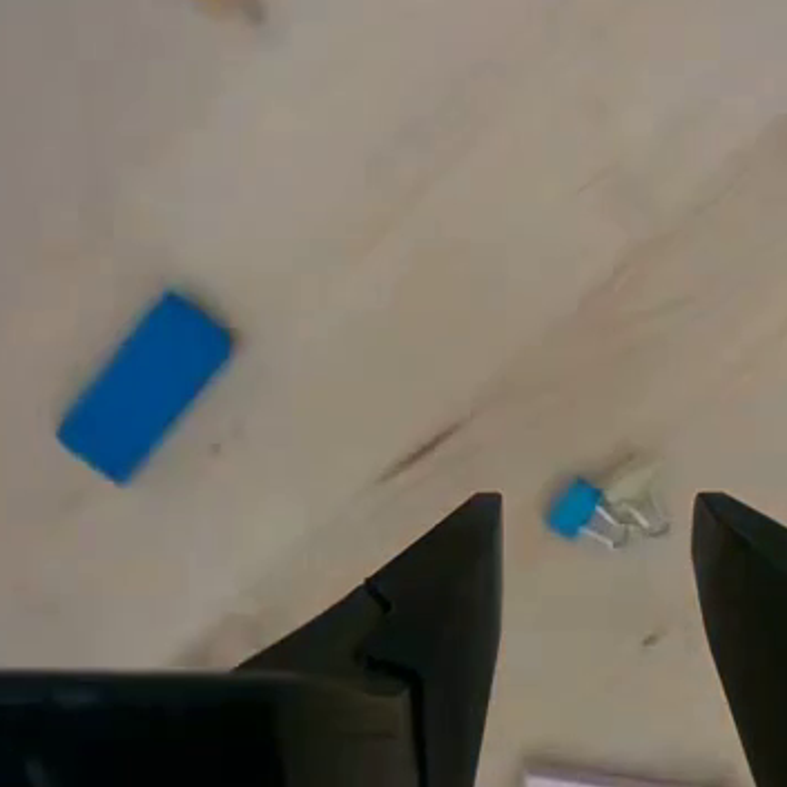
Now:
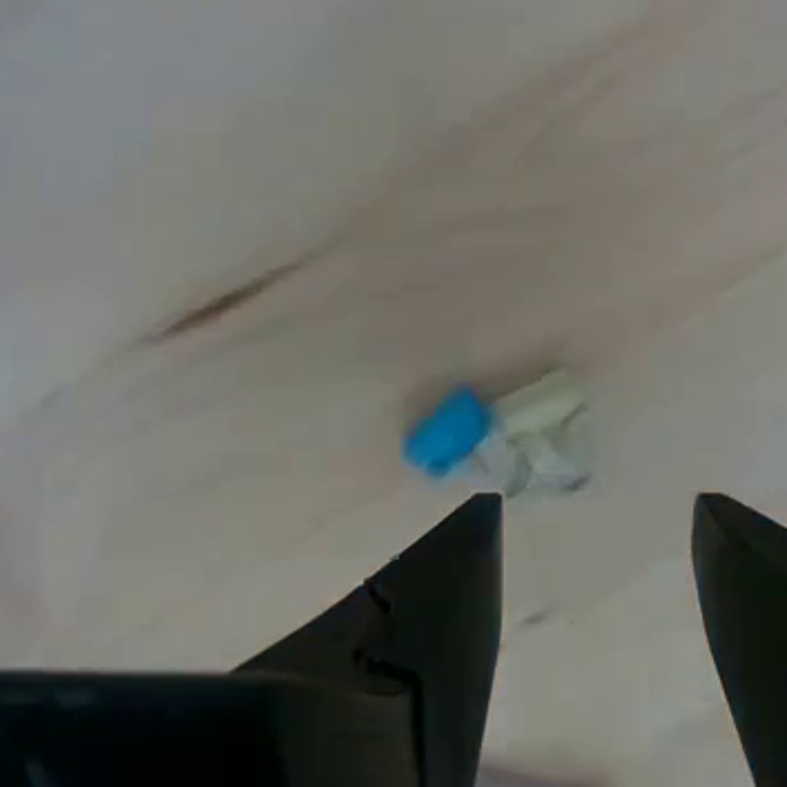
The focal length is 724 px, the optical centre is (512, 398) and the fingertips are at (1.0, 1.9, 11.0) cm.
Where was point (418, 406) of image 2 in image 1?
[552, 493]
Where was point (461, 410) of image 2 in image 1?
[580, 490]
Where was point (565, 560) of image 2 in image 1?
[664, 589]
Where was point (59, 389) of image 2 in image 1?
[327, 519]
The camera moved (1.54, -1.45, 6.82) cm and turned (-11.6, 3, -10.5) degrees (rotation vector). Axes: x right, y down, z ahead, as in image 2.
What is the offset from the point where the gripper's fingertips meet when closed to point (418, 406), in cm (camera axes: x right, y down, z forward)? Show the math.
Same point in image 1: (552, 493)
Lens distortion: small
Corrected for the turn = (552, 493) rotated by (11.6, -3, 10.5) degrees = (510, 349)
Shift in x = 510 - 418 = 92 px
Pixels from centre = 510 - 512 = -2 px
Depth = (focal length × move right - pixels from centre × move ahead) / shift = (724 × 1.54 - (-2) × 6.82) / 92 = (1114.96 - (-13.64)) / 92 = 1128.6 / 92 = 12.3 cm
Right of the camera = (x - centre x) × depth / focal length = (418 - 512) × 12.3 / 724 = -1.6 cm
Down from the camera = (y - centre y) × depth / focal length = (406 - 398) × 12.3 / 724 = 0.1 cm
From the fingertips = (right, down, depth) - fingertips = (-1.6, 0.1, 12.3) - (1.0, 1.9, 11.0) = (-2.6, -1.8, 1.3) cm
Between the fingers? no
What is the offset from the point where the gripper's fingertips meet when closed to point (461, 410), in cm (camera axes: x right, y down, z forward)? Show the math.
Same point in image 1: (580, 490)
Lens distortion: small
Corrected for the turn = (580, 490) rotated by (11.6, -3, 10.5) degrees = (537, 351)
Shift in x = 537 - 461 = 76 px
Pixels from centre = 537 - 512 = 25 px
Depth = (focal length × move right - pixels from centre × move ahead) / shift = (724 × 1.54 - 25 × 6.82) / 76 = (1114.96 - 170.5) / 76 = 944.46 / 76 = 12.4 cm
Right of the camera = (x - centre x) × depth / focal length = (461 - 512) × 12.4 / 724 = -0.9 cm
Down from the camera = (y - centre y) × depth / focal length = (410 - 398) × 12.4 / 724 = 0.2 cm
From the fingertips = (right, down, depth) - fingertips = (-0.9, 0.2, 12.4) - (1.0, 1.9, 11.0) = (-1.9, -1.7, 1.4) cm
Between the fingers? no
